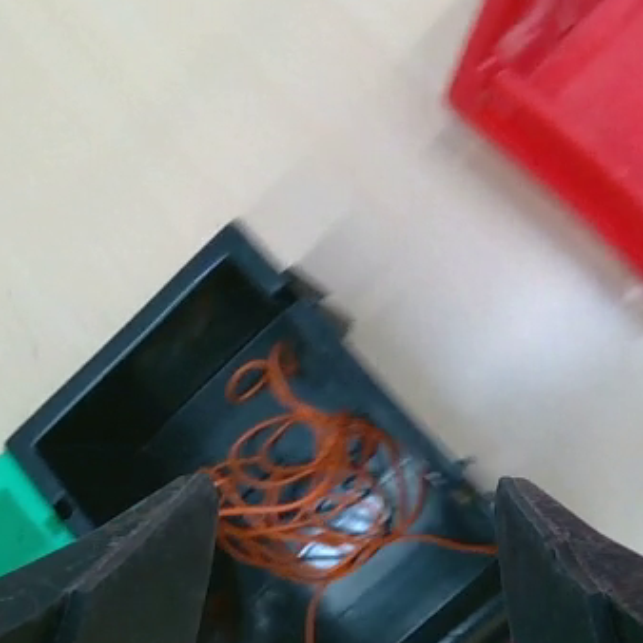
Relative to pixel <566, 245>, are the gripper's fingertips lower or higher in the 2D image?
The gripper's fingertips are lower in the 2D image.
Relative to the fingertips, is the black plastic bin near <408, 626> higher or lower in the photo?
In the photo, the black plastic bin near <408, 626> appears lower than the fingertips.
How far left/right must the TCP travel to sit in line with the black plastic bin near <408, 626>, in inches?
It's 0.7 in to the right.
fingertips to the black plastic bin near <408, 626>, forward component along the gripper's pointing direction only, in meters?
Close to 0.046 m.
